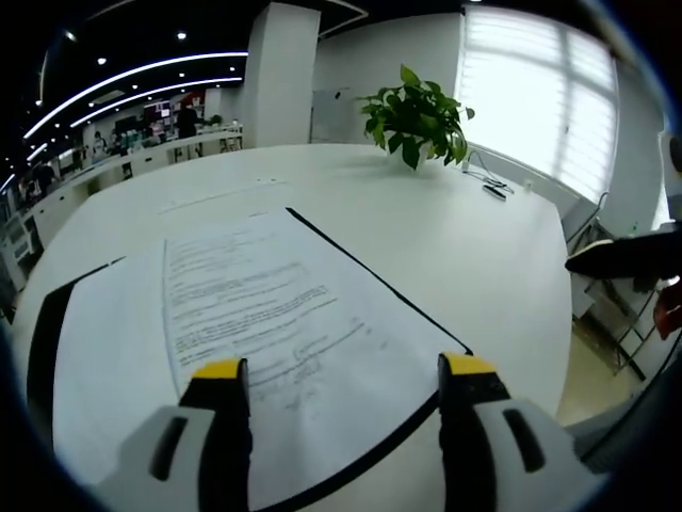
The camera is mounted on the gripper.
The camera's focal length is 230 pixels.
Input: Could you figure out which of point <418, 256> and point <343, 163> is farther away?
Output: point <343, 163>
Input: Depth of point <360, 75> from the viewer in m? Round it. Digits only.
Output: 2.42
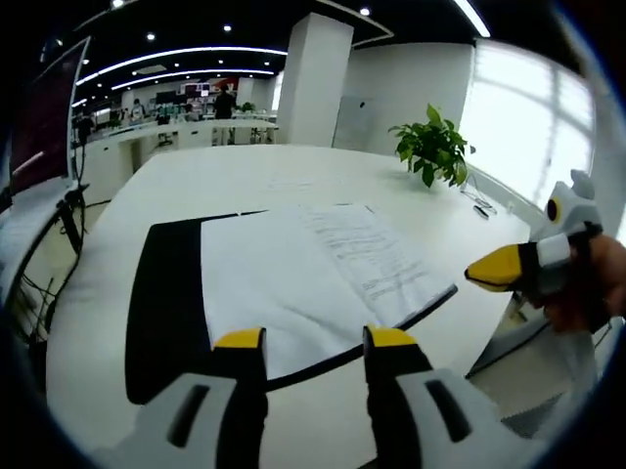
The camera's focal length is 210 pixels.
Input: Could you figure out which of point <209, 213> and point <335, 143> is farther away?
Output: point <335, 143>
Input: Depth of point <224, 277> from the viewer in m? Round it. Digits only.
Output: 0.25
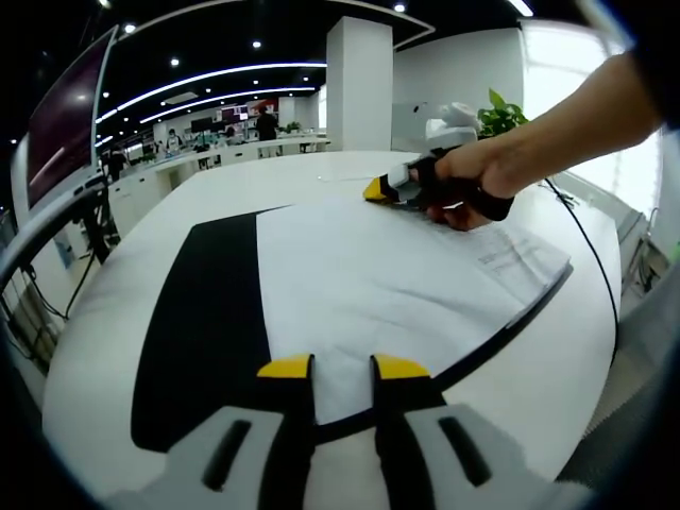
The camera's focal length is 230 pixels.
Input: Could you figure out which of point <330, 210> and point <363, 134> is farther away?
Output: point <363, 134>
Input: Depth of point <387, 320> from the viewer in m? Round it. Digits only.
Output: 0.14
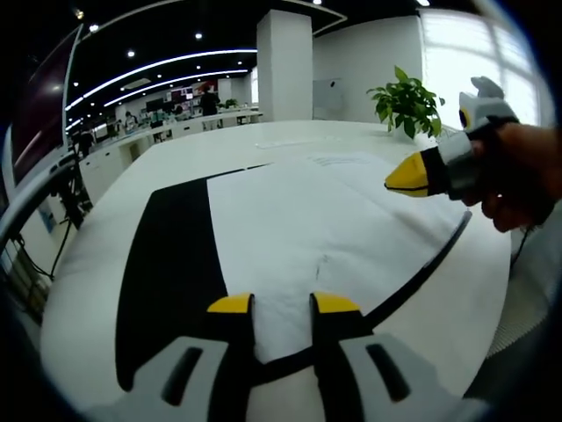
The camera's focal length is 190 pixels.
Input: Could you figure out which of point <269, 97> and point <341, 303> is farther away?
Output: point <269, 97>
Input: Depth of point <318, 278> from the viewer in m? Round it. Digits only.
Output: 0.13
